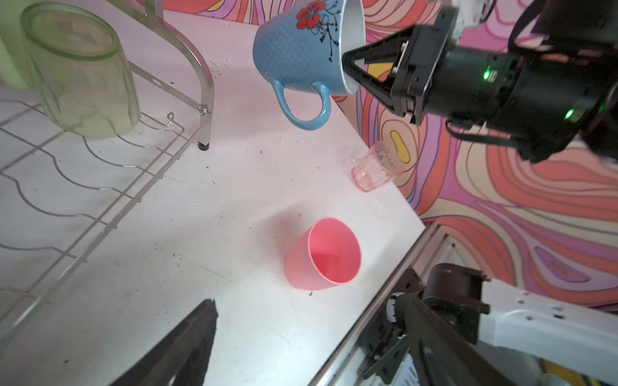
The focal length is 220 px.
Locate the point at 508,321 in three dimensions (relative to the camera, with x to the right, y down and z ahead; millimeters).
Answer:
(223, 140, 244)

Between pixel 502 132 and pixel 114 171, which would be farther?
pixel 114 171

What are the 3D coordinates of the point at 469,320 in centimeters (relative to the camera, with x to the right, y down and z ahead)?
(19.4, 14.9, 26.4)

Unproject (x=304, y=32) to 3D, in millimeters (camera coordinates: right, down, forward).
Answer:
(-6, -128, 188)

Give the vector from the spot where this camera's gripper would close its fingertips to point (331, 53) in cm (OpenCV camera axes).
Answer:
(1.8, -15.8, 8.8)

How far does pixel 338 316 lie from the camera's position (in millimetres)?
338

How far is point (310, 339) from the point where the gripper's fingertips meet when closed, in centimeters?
25.5

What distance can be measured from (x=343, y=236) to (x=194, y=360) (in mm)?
241

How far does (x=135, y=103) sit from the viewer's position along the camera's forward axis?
250 mm

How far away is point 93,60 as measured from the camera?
0.631 ft

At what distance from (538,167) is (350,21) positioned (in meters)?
0.472

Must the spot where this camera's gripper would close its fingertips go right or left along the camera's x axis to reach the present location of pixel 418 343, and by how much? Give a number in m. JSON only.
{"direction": "right", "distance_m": 0.043}

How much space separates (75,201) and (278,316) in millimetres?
277

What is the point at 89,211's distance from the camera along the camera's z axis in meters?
0.252

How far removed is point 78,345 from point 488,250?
73.6 cm

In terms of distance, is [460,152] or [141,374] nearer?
[141,374]

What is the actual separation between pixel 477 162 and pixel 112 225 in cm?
66.4

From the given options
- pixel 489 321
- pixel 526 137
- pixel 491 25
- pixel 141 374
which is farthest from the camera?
pixel 491 25

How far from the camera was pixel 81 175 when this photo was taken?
0.869ft

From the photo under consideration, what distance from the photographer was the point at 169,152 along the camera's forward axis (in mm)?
329

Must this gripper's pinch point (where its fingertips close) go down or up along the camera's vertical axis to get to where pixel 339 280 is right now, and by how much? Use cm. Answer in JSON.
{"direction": "down", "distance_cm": 6.0}

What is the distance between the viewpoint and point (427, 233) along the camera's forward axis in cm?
54.8

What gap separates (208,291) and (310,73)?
0.265 meters

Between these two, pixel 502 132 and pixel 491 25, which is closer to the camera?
pixel 502 132

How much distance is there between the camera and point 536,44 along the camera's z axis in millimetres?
178

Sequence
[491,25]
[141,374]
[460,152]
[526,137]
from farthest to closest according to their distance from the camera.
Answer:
[460,152]
[491,25]
[526,137]
[141,374]

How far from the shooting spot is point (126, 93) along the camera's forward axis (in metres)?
0.230
